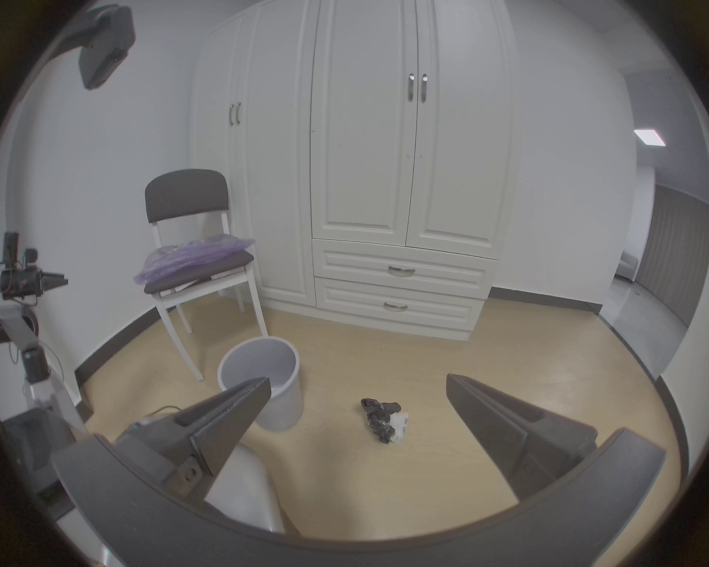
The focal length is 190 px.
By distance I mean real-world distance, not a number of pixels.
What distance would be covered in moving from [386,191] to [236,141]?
74.8cm

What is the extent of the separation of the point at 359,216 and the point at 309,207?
0.215 meters

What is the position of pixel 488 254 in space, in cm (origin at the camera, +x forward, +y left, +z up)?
(66.1, -53.2, 12.0)

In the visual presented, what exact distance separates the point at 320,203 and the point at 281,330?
645mm

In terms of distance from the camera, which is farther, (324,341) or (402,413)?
(324,341)

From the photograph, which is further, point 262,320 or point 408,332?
point 408,332

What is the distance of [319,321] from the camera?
3.321 ft

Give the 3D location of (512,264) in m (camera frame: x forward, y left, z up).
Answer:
(1.140, -1.148, 0.144)

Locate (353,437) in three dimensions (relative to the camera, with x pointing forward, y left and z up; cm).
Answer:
(49.4, 0.1, -47.3)

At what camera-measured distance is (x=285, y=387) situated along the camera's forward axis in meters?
0.410

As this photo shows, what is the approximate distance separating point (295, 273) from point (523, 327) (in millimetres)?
1406

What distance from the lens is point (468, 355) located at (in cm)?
79.5

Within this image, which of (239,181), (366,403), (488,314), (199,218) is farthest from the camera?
(488,314)

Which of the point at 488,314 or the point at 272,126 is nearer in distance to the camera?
the point at 272,126

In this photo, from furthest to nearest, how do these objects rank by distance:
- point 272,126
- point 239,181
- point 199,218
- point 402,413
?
point 199,218
point 239,181
point 272,126
point 402,413

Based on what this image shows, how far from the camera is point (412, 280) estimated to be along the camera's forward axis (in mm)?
790

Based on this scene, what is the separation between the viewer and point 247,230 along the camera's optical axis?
0.880 metres

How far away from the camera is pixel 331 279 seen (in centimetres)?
88.9

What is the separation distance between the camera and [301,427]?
514 mm

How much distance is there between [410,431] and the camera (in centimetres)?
50.9

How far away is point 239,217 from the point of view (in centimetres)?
85.8

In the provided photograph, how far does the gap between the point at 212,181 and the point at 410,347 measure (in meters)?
1.211

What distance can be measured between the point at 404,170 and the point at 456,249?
0.358 meters
